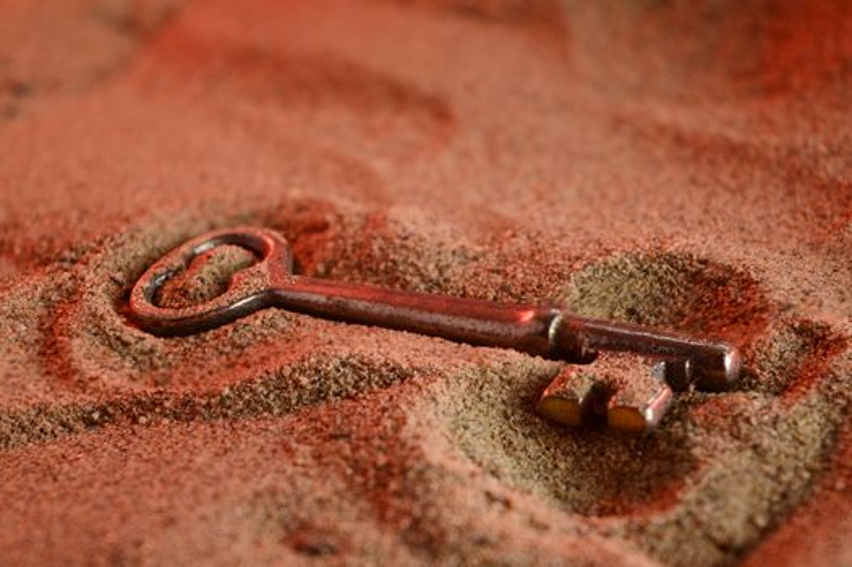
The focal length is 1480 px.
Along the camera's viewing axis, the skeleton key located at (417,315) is 17.9 cm out.
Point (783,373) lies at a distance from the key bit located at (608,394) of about 2.1 cm.
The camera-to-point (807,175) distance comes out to 20.5 cm.
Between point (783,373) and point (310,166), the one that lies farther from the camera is point (310,166).
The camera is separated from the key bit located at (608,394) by 16.6 cm.
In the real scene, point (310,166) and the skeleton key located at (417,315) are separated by 5.2 cm, point to point.
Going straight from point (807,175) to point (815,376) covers 4.8 cm.
